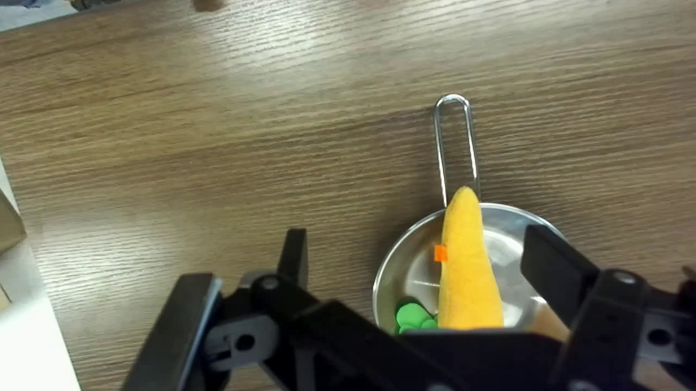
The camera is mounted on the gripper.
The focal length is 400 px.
What's the spatial distance between the pan near [411, 271] and the brown tabletop near [244, 162]? (in cm)
14.5 cm
Range to the pan near [411, 271]? (in cm)
28.9 cm
More than 10 cm between the camera and the point at [143, 75]? Yes or no?
yes
